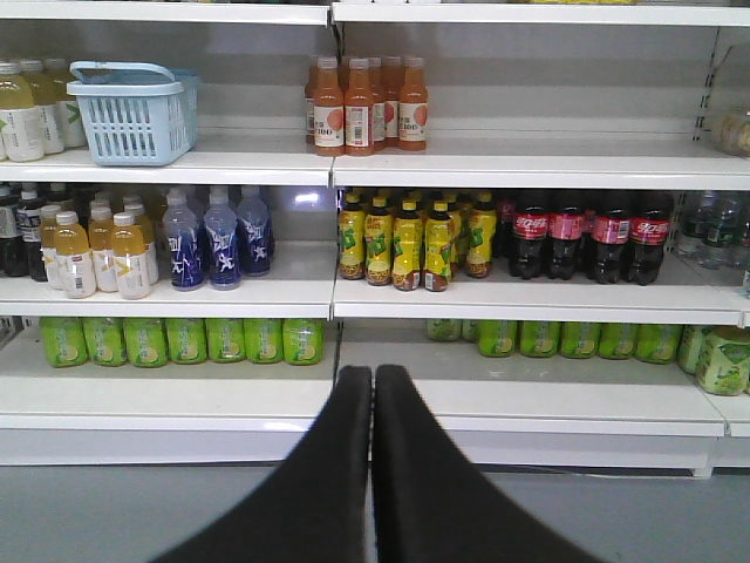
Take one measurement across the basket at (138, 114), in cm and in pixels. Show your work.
Real span ≈ 23.6 cm
Edges: (80, 114), (196, 114)
Span in pixels = 196 - 80 = 116 px
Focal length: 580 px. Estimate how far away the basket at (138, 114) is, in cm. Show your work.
Depth = focal length · real span / span in pixels = 580 · 23.6 / 116 = 118.0 cm
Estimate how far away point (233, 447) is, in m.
1.361
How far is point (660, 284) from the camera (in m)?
1.368
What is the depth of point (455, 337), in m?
1.604
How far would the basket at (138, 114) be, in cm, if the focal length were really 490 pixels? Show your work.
Depth = focal length · real span / span in pixels = 490 · 23.6 / 116 = 99.7 cm
